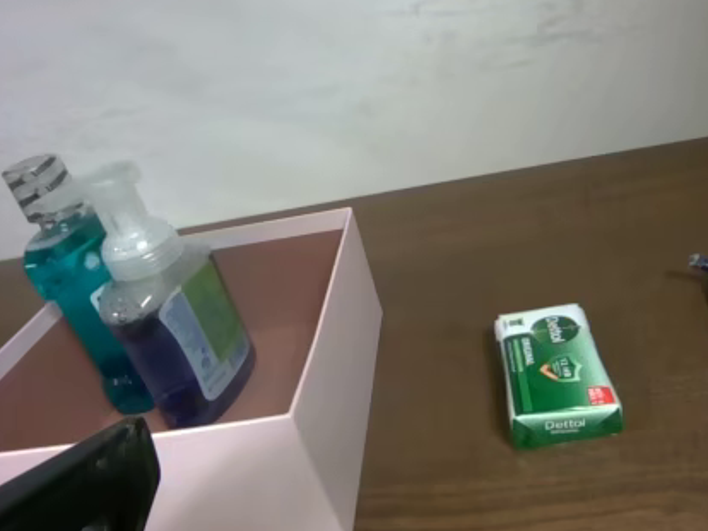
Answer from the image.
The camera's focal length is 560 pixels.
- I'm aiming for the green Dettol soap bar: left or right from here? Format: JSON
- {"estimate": "right"}
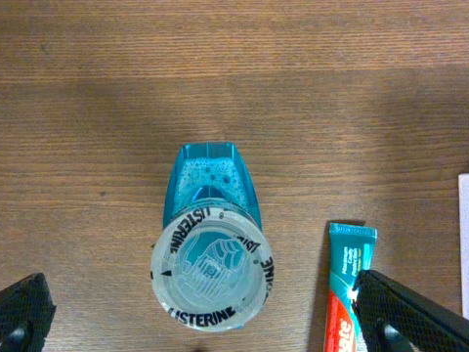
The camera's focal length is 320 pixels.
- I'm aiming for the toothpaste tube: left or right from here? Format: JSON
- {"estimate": "right"}
